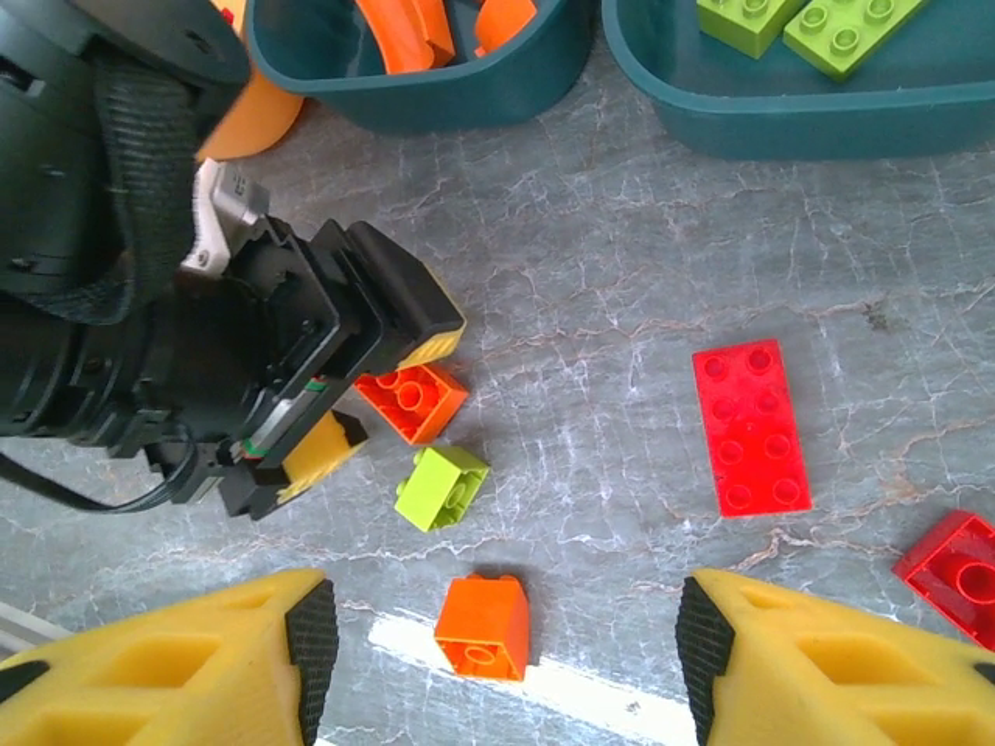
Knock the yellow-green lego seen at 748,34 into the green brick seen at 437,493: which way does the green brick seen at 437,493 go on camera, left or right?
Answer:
left
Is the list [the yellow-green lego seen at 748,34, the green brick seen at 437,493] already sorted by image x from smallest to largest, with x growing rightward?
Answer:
no
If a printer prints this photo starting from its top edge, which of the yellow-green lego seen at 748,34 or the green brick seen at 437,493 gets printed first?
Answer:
the yellow-green lego
